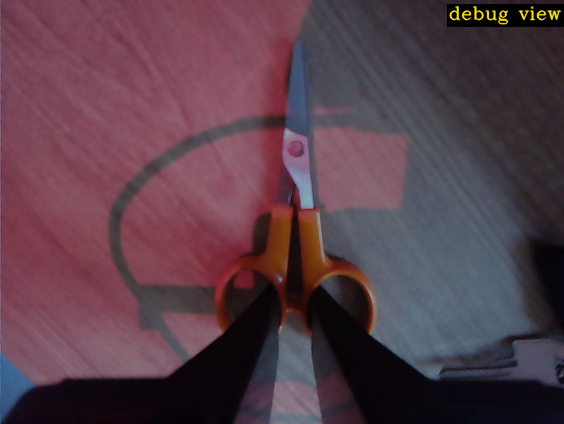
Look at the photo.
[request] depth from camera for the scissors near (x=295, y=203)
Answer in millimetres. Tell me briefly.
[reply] Roughly 126 millimeters.
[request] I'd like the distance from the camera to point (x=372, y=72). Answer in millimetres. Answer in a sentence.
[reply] It's roughly 114 millimeters from the lens.
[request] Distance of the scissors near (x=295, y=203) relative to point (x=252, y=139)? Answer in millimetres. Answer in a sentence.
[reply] I get 24 millimeters.
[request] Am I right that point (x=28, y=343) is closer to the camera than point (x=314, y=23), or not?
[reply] No
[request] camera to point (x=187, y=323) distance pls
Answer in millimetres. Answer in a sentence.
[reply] Its depth is about 144 millimeters.
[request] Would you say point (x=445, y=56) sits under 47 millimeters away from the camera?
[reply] No
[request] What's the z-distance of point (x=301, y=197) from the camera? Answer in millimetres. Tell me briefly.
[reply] Maybe 120 millimeters.
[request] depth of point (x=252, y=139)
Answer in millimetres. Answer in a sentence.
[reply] I'd estimate 123 millimeters.
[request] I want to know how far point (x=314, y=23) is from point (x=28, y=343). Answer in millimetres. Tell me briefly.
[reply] Just about 154 millimeters.
